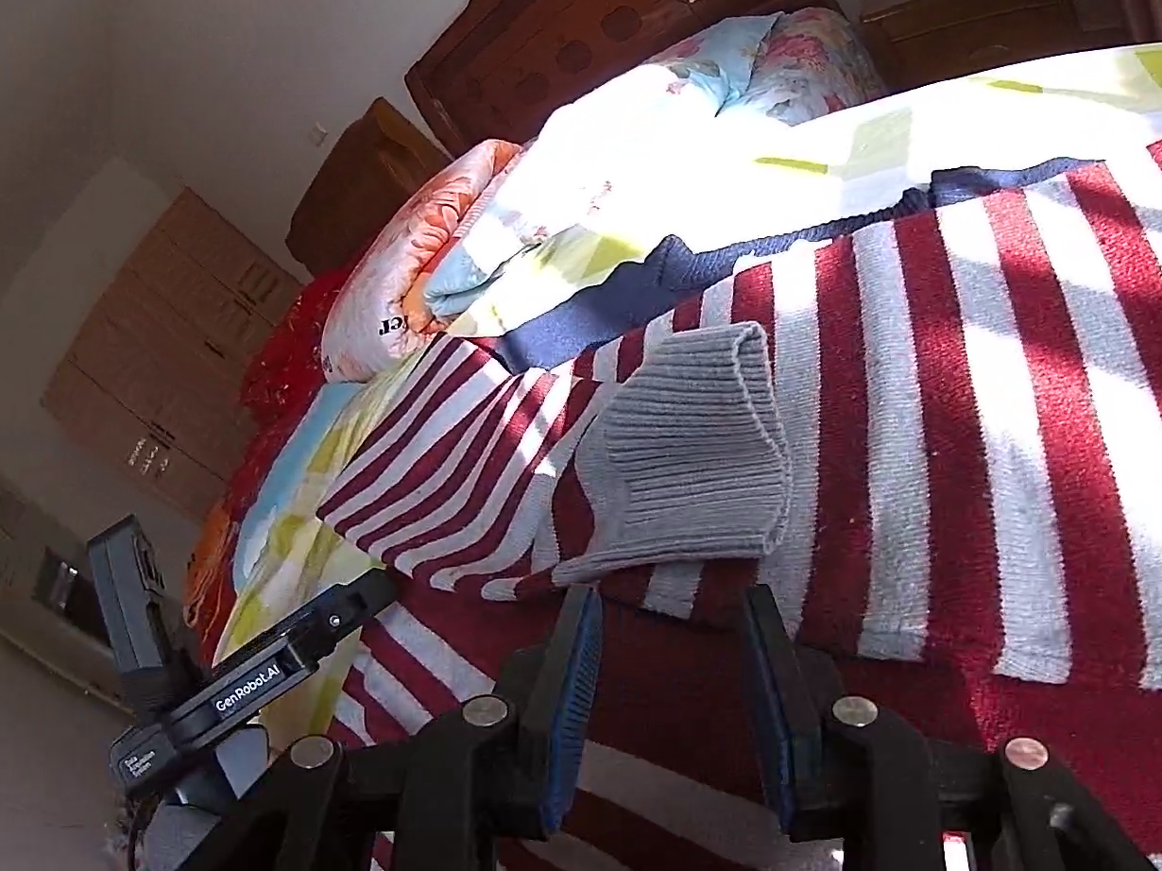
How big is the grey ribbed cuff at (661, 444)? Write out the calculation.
Actual size: about 6.0 cm
Edge pixels: (650, 355), (677, 563)
Size in the image = sqrt((677 - 650)^2 + (563 - 355)^2) = 210 px
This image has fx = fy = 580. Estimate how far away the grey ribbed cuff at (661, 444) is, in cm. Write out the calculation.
Depth = focal length * actual size / size in the image = 580 * 6.0 / 210 = 16.6 cm
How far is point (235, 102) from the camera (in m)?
2.04
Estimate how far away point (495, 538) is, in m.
0.23
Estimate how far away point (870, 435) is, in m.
0.15
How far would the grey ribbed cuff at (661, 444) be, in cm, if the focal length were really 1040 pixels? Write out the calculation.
Depth = focal length * actual size / size in the image = 1040 * 6.0 / 210 = 29.7 cm
